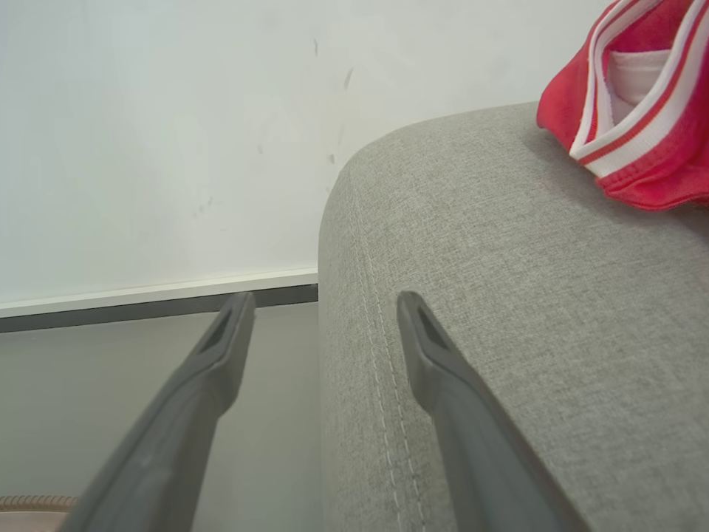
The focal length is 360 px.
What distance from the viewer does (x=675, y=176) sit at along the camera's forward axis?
5.45 inches

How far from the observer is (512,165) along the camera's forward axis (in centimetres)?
20.8

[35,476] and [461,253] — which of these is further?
[35,476]

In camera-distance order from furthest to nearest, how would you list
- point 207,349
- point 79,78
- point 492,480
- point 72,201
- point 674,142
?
1. point 72,201
2. point 79,78
3. point 674,142
4. point 207,349
5. point 492,480

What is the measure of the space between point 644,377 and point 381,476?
3.27 inches

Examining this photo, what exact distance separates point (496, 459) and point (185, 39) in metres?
0.48

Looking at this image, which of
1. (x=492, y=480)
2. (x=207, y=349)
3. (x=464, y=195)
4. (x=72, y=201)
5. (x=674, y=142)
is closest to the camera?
(x=492, y=480)

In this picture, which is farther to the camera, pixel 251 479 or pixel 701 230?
pixel 251 479

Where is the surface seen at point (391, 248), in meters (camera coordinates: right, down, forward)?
(0.019, -0.009, 0.192)

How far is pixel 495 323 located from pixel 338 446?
82 mm

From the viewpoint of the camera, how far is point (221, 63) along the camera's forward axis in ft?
1.34

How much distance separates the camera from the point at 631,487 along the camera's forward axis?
0.264ft

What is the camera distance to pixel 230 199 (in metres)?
0.50

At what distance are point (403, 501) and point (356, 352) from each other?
0.233ft

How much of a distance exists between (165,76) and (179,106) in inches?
1.32

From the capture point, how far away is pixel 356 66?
0.42 m

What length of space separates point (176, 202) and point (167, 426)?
19.71 inches

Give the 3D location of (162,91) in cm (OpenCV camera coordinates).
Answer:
(-22.4, -20.4, 42.1)

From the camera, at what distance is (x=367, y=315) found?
17.3 centimetres

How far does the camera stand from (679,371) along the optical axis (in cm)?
9.8

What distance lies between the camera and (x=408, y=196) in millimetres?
220

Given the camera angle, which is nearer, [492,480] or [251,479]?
[492,480]

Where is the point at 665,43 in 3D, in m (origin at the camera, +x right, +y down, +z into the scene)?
(0.142, -0.102, 0.170)
